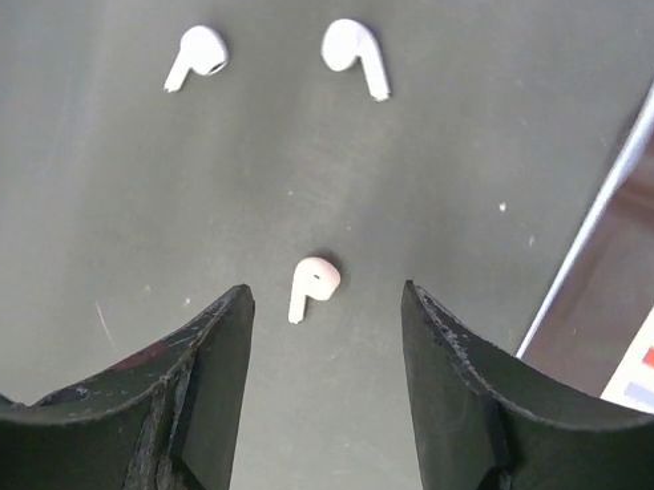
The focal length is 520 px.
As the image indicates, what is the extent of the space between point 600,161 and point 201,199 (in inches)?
6.18

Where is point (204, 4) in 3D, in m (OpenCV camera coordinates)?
(-0.050, -0.098, 0.208)

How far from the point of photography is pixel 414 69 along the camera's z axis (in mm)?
187

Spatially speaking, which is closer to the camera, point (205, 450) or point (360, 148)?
point (205, 450)

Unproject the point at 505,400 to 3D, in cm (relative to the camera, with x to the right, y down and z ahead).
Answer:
(2.5, 2.2, 7.2)

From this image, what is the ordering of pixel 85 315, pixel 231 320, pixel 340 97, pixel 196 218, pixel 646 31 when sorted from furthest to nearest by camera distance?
pixel 85 315, pixel 196 218, pixel 340 97, pixel 646 31, pixel 231 320

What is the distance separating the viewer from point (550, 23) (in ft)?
0.557

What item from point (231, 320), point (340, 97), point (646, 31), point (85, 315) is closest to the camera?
point (231, 320)

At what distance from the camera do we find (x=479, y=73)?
18.0 cm

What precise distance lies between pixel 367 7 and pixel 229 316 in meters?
0.131

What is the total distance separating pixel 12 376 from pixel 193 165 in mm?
166

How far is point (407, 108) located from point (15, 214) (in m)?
0.203

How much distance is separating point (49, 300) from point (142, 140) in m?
0.102

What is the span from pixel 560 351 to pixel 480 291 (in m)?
0.036

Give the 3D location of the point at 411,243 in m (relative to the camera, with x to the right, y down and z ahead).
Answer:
(0.033, -0.001, 0.200)

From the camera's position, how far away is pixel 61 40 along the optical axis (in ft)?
0.765

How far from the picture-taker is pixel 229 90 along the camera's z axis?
8.35 inches

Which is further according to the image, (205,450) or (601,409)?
(205,450)

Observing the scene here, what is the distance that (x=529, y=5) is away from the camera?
17.1 centimetres

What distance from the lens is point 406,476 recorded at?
22.1 centimetres

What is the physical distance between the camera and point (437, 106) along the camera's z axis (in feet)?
0.614

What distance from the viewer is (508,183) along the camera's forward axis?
0.185 metres

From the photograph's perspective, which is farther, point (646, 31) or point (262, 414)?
point (262, 414)
